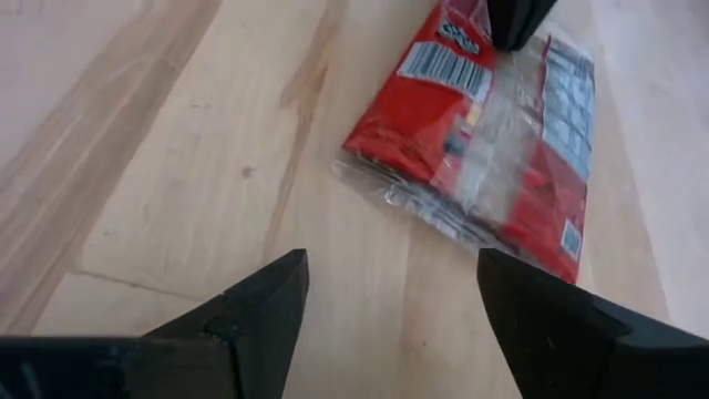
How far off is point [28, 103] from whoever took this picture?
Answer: 0.098 m
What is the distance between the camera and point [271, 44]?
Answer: 0.139 m
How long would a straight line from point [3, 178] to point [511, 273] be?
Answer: 0.128 m
